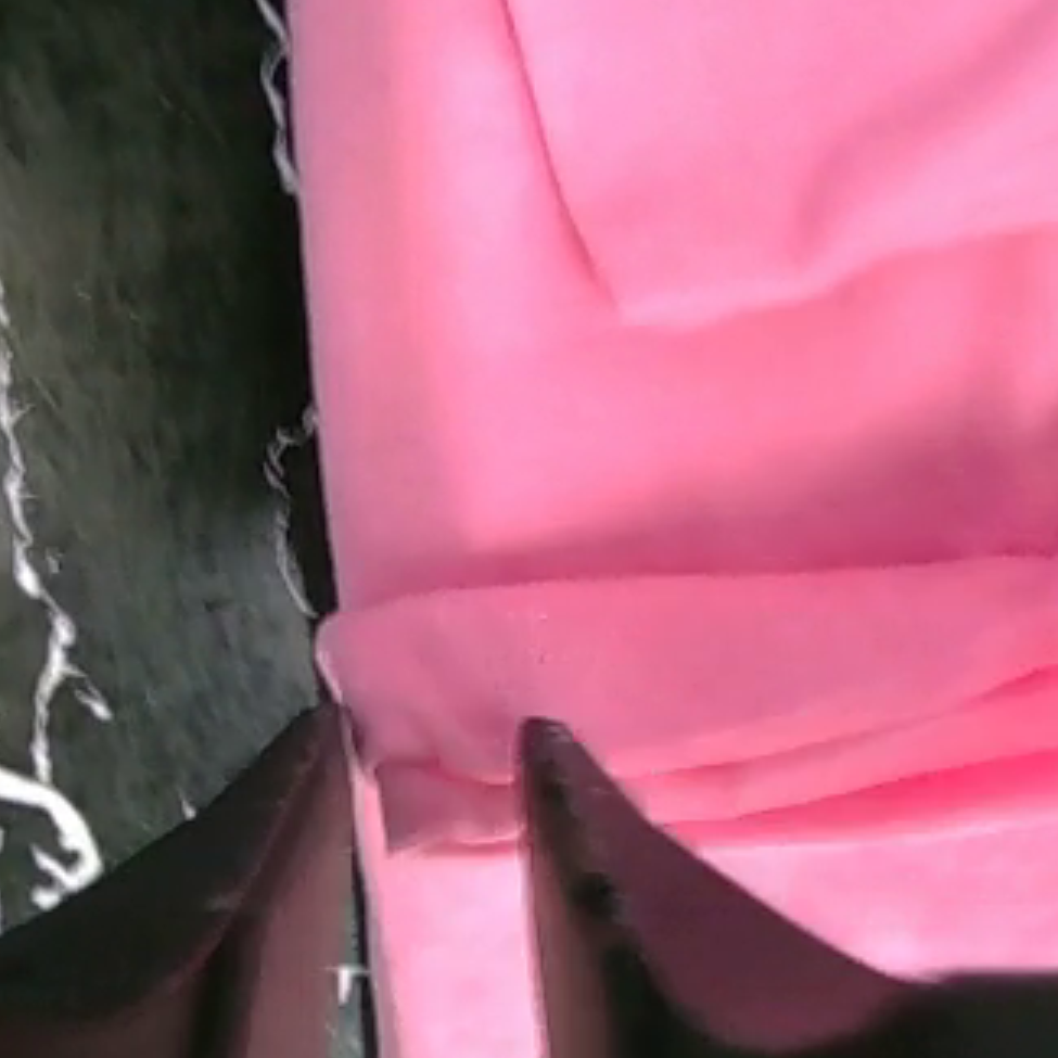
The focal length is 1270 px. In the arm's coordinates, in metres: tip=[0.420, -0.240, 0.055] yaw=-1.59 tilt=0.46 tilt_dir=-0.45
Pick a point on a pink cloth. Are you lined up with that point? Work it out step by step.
Pink cloth: at (893, 249)
Spot straight below the gripper: (407, 665)
Error right in the picture ≈ 0.059 m
Error up in the picture ≈ 0.051 m
Picture right, in the arm's axes = (cos(yaw), sin(yaw)) = (cos(-1.59), sin(-1.59)) = (-0.019, -1.000)
Picture up, in the arm's axes = (-sin(yaw), cos(yaw)) = (1.000, -0.019)
Move = error right * picture right + error up * picture up = 0.059 * (-0.019, -1.000) + 0.051 * (1.000, -0.019) = (0.050, -0.060) m
Goal = tip + move = (0.420, -0.240) + (0.050, -0.060) = (0.470, -0.300) m
Distance to move = sqrt(0.050^2 + (-0.060)^2) = 0.078 m
Lined up (within 0.02 m)? 0.078 >= 0.02, so no
